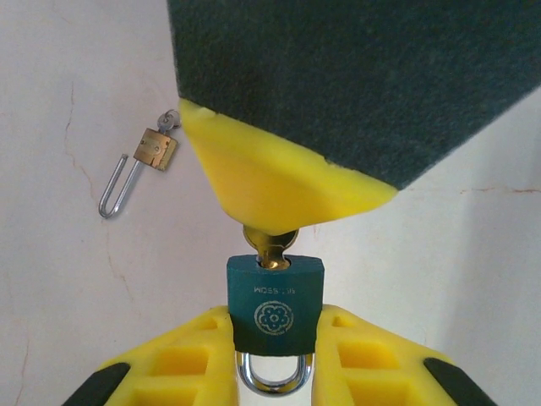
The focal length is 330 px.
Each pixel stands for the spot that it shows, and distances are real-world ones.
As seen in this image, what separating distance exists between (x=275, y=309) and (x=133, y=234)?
0.659 feet

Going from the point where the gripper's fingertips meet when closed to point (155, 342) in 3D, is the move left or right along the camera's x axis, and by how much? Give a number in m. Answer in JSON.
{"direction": "left", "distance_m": 0.027}

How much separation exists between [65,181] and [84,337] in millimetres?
134

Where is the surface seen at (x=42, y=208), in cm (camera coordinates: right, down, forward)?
(-20.6, 0.5, 29.6)

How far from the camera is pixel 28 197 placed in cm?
30.7

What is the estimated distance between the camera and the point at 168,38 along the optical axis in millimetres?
280

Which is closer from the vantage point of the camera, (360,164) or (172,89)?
(360,164)

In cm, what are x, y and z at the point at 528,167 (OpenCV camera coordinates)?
(12.9, -1.8, 16.5)

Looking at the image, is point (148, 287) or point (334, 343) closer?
point (334, 343)

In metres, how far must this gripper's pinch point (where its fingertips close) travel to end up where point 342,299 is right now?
0.102

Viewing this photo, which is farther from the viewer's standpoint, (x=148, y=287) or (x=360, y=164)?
(x=148, y=287)

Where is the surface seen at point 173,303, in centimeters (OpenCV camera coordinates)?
(-6.6, 6.9, 22.6)

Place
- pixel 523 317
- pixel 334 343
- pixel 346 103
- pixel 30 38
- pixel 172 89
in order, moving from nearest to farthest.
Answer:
pixel 346 103, pixel 334 343, pixel 523 317, pixel 172 89, pixel 30 38

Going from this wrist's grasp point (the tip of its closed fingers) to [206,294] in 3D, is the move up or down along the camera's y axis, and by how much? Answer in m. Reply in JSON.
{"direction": "down", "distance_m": 0.026}

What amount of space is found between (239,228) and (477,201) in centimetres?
13.7

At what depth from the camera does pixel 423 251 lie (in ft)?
0.575

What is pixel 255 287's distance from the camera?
3.17 inches

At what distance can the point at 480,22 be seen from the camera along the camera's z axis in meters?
0.037

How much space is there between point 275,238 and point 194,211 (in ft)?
0.519

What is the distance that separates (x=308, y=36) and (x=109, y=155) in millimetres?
277

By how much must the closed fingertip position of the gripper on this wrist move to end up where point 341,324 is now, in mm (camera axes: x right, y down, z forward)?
(16, -5, -12)

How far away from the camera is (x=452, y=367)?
0.061 meters

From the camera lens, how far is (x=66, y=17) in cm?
34.3

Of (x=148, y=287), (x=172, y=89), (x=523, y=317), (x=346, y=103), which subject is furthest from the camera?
(x=172, y=89)

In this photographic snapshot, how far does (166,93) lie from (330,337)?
248mm

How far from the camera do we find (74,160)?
293 mm

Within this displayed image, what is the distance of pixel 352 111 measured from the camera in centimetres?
4.5
